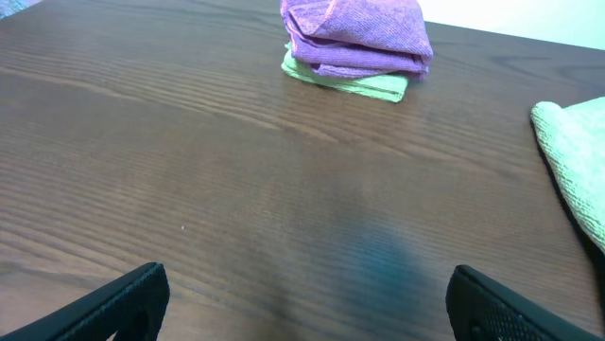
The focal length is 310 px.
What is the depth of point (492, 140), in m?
0.33
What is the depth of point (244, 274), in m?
0.22
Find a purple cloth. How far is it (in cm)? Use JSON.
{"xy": [360, 38], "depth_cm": 30.4}
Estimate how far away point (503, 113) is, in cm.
36.8
